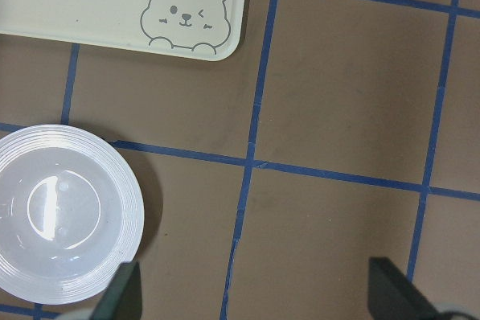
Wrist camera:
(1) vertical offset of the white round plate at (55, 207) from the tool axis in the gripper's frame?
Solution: It's 6.8 cm down in the gripper's frame.
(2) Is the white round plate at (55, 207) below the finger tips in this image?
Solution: No.
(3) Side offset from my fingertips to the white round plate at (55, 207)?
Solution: It's 23.3 cm left.
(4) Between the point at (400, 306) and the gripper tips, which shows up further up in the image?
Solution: In the image, the gripper tips appear further up.
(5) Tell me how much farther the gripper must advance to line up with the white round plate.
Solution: 31.9 cm ahead.
